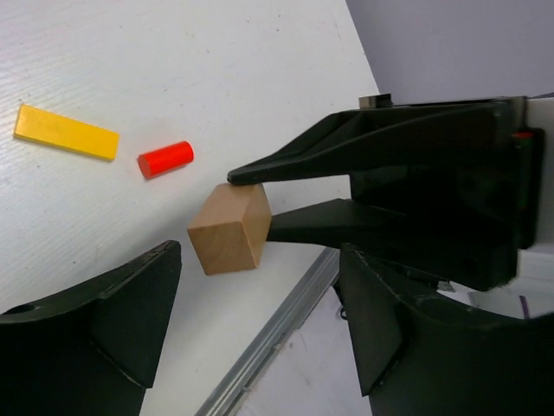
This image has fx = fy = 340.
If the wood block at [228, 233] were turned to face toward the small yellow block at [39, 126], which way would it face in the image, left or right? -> left
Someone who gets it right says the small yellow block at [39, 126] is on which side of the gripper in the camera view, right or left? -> left
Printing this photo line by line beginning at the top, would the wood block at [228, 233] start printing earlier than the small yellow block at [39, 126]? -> no
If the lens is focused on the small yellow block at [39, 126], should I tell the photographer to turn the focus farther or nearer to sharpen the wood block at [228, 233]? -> nearer
